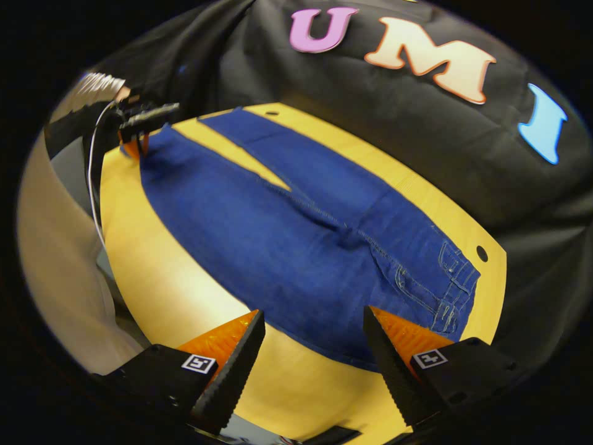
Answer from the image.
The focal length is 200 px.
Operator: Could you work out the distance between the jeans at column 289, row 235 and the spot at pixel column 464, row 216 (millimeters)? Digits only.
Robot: 520
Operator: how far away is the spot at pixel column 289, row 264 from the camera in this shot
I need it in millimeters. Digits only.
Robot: 264
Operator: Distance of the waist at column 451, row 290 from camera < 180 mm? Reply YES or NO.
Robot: NO
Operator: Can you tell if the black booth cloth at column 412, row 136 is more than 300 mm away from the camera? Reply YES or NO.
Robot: YES
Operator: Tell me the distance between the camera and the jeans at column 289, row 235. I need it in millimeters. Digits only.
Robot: 296
